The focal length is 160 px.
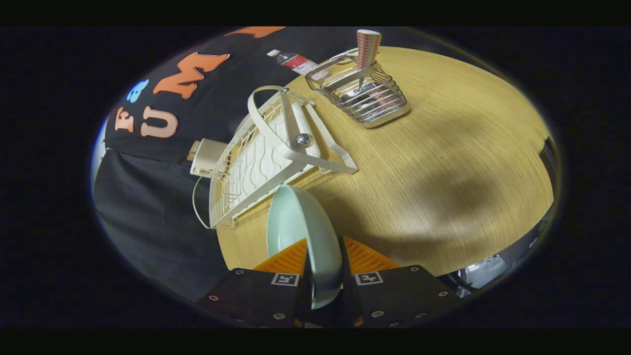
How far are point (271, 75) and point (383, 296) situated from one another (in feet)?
2.552

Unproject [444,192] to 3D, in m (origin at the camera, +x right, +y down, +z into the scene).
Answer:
(0.120, 0.009, 0.122)

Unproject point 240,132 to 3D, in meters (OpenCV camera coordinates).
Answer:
(-0.209, -0.154, 0.370)

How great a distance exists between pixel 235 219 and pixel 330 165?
377 millimetres

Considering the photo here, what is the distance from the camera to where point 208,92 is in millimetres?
477

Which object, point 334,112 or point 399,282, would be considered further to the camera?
point 334,112

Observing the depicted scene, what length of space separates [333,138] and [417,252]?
19.6 centimetres

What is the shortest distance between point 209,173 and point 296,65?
22.73 inches

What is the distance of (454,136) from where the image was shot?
11.8 centimetres

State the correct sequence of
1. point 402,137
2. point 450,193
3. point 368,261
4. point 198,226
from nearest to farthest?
point 368,261
point 450,193
point 402,137
point 198,226

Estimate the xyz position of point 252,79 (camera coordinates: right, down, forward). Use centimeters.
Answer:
(-28.9, -51.0, 50.0)

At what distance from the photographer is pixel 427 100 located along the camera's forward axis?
0.139m

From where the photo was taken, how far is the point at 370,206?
171 millimetres

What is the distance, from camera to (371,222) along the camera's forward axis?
0.542 ft

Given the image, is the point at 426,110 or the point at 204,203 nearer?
the point at 426,110

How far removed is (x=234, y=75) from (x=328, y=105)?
0.559 metres

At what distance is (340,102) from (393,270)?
0.190 m

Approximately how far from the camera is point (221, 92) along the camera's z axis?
50.9 cm

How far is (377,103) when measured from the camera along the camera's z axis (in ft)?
0.529

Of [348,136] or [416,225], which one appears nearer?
[416,225]

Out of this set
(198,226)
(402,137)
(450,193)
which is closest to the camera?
(450,193)

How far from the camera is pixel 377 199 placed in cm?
16.7

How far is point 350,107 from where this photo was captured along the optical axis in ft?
0.556
